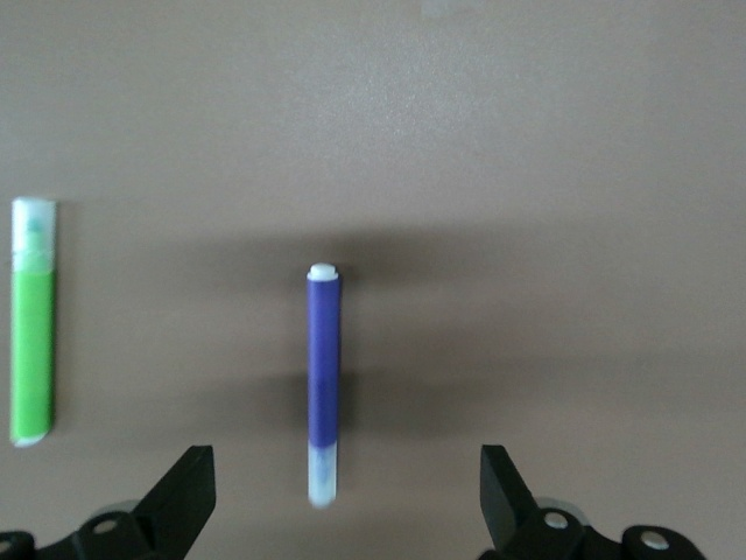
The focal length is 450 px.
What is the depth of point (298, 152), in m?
0.21
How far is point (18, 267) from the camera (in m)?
0.22
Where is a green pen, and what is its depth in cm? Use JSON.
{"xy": [34, 321], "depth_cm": 22.7}
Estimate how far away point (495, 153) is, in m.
0.21
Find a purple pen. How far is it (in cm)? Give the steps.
Location: (323, 386)
Endpoints: (308, 386), (338, 386)
Size in pixels = 338 - 308 = 30 px
Real size ≈ 1.6 cm
Distance from the camera = focal length * real size / size in pixels = 450 * 1.6 / 30 = 24.0 cm
